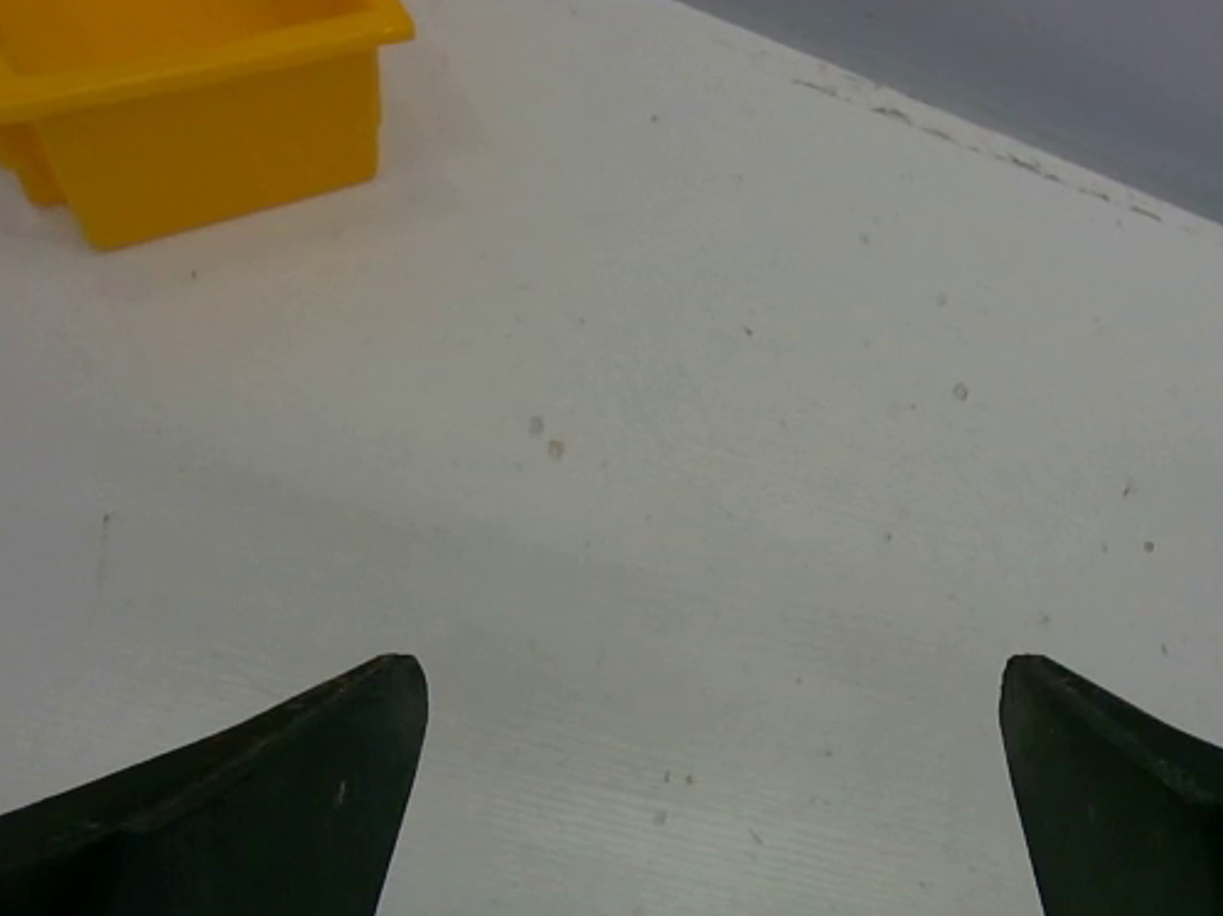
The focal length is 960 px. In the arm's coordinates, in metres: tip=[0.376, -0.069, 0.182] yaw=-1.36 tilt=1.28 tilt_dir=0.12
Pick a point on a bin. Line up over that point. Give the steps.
Bin: pixel (175, 65)
Going straight down, the gripper lands at: (557, 867)
Error right in the image ≈ -0.141 m
Error up in the image ≈ 0.214 m
Image right, in the arm's axes = (cos(yaw), sin(yaw)) = (cos(-1.36), sin(-1.36)) = (0.209, -0.978)
Image up, in the arm's axes = (-sin(yaw), cos(yaw)) = (0.978, 0.209)
Move = error right * image right + error up * image up = -0.141 * (0.209, -0.978) + 0.214 * (0.978, 0.209) = (0.180, 0.183) m
Target = tip + move = (0.376, -0.069) + (0.180, 0.183) = (0.556, 0.114) m
Length of the move = sqrt(0.180^2 + 0.183^2) = 0.257 m
Already lined up (within 0.02 m)? 0.257 >= 0.02, so no
